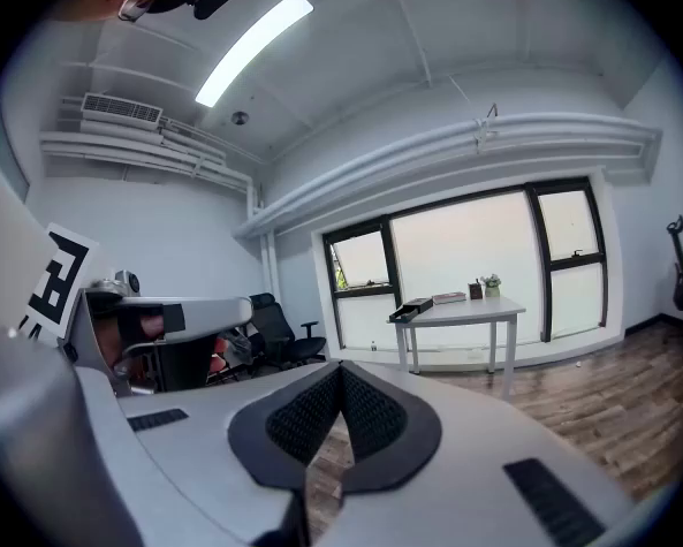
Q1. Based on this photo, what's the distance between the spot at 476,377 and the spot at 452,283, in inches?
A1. 38.4

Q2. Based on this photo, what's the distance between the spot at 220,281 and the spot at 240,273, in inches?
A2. 12.9

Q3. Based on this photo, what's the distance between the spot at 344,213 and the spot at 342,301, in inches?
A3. 46.5

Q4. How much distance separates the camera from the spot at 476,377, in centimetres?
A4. 120.9

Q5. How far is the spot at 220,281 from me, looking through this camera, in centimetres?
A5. 213.2

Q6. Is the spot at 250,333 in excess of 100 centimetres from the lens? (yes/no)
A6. yes

